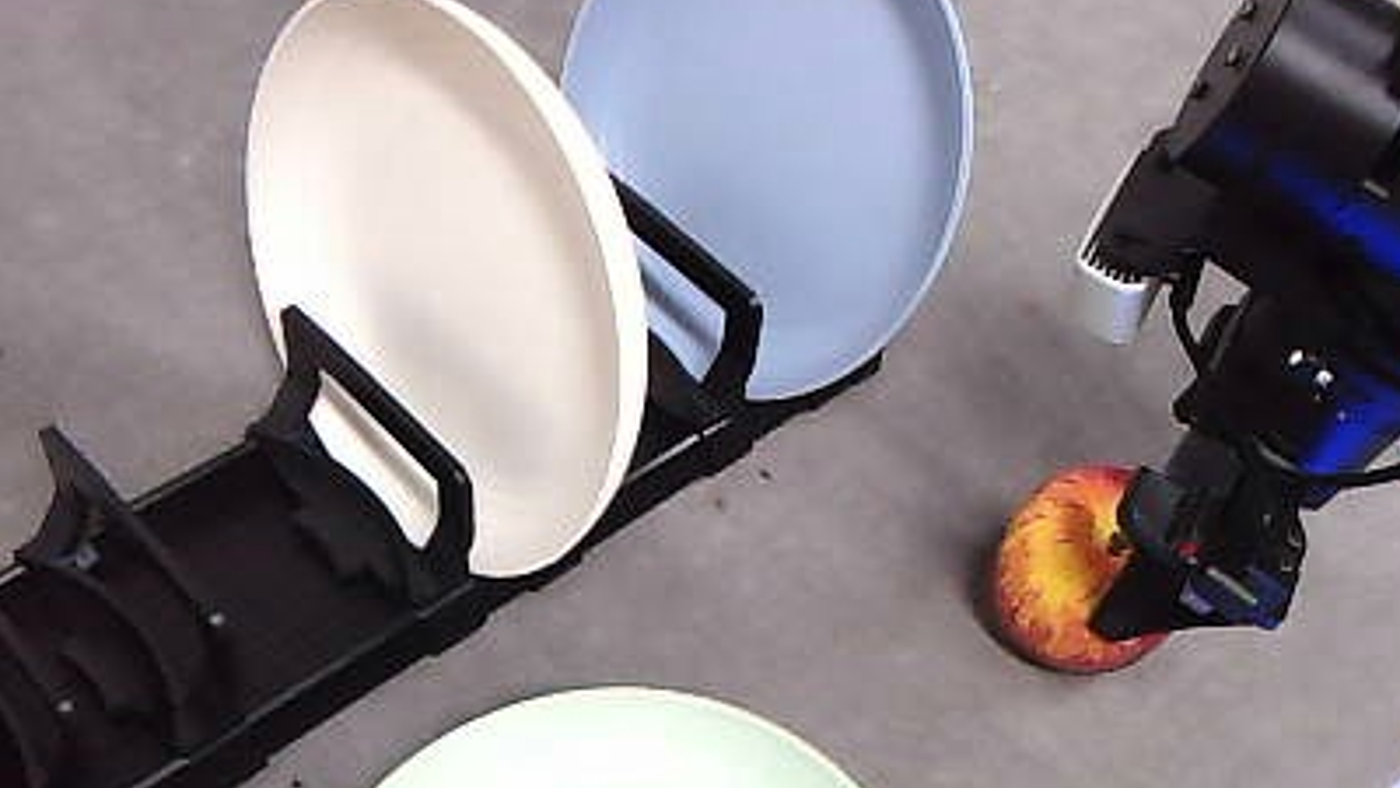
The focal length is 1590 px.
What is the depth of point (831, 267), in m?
0.616
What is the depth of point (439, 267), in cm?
56.8
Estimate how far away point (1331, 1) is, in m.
0.404
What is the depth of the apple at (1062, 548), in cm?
57.3
